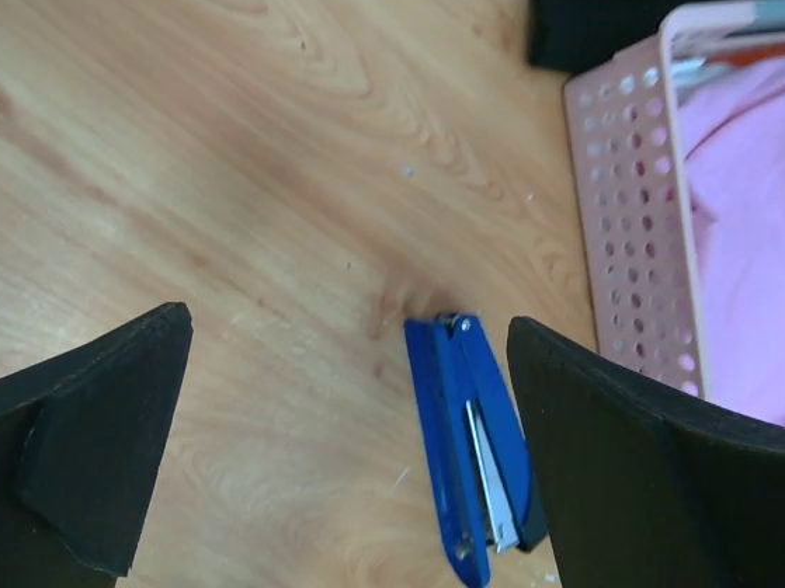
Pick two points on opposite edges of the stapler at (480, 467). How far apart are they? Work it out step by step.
True span ≈ 13.9 cm
Endpoints: (450, 315), (498, 553)
Span in pixels = √((498 − 450)² + (553 − 315)²) = 243 px
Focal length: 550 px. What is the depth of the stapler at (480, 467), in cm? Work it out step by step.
Distance from the camera = focal length × true span / span in pixels = 550 × 13.9 / 243 = 31.5 cm
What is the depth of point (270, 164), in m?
0.28
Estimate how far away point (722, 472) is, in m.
0.06
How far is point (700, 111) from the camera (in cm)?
30.6
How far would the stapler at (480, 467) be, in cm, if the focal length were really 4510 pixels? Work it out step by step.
Distance from the camera = focal length × true span / span in pixels = 4510 × 13.9 / 243 = 258.0 cm
